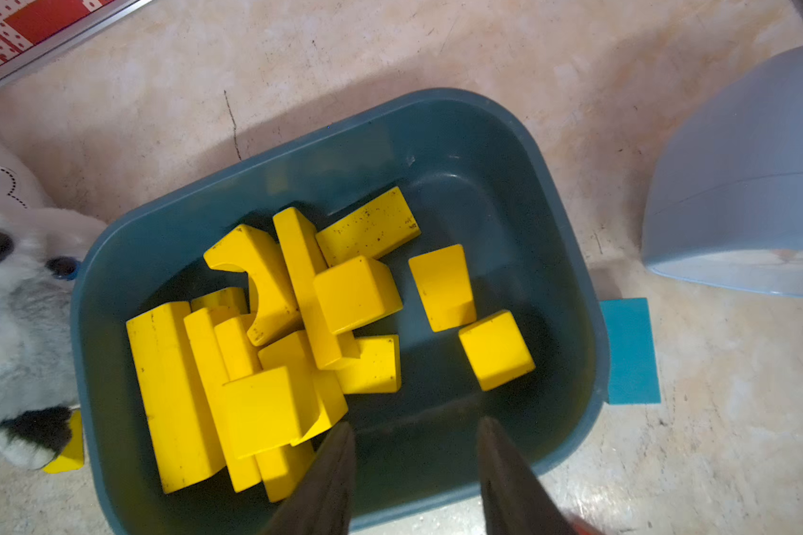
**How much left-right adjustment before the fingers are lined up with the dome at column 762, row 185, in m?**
0.121 m to the right.

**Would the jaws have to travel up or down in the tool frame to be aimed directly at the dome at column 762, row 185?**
Up.

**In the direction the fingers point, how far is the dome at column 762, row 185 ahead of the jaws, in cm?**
4.9 cm.

